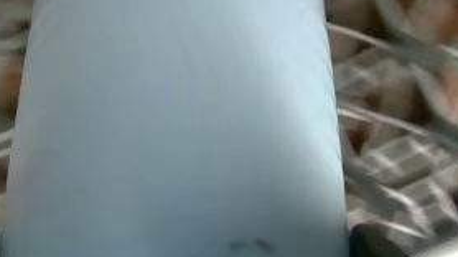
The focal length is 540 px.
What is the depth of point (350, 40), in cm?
29.2
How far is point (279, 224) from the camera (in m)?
0.079
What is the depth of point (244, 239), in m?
0.076
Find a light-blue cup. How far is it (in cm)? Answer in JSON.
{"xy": [173, 234], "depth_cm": 7.5}
